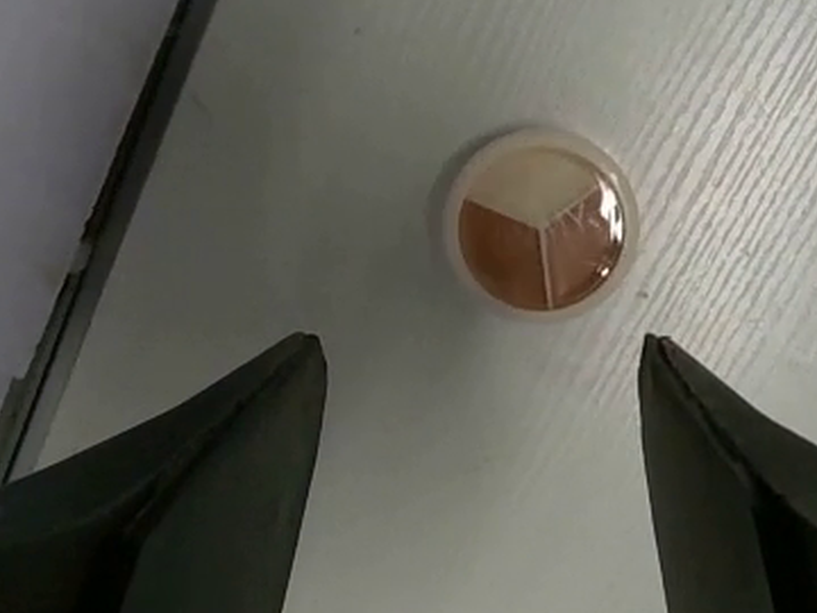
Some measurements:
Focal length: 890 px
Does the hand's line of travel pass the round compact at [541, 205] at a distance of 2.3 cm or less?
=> no
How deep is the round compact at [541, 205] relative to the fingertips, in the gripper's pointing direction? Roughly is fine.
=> 7 cm
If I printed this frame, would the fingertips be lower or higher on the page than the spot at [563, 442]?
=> higher
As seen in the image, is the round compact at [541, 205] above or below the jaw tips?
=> above
